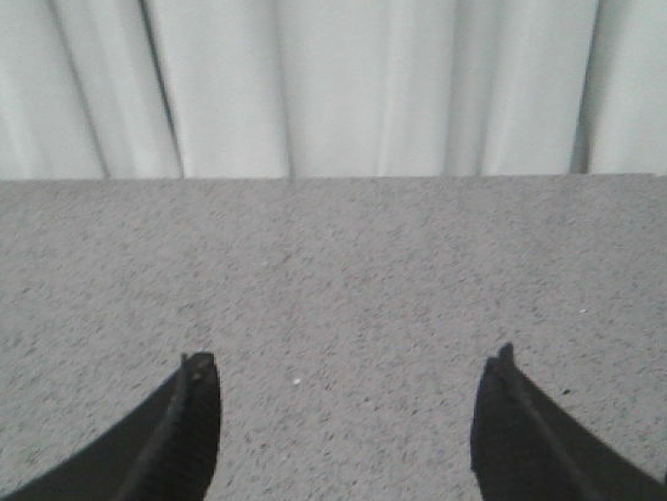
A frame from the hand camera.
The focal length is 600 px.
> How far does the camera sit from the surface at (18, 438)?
The camera is 37.3 centimetres from the surface at (18, 438).
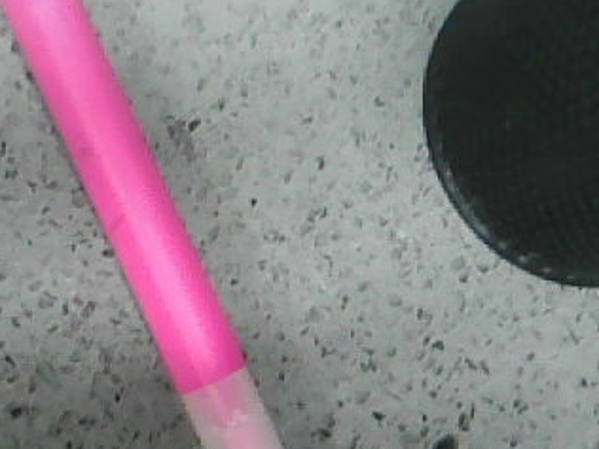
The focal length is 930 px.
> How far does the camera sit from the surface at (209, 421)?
The camera is 18.7 centimetres from the surface at (209, 421).
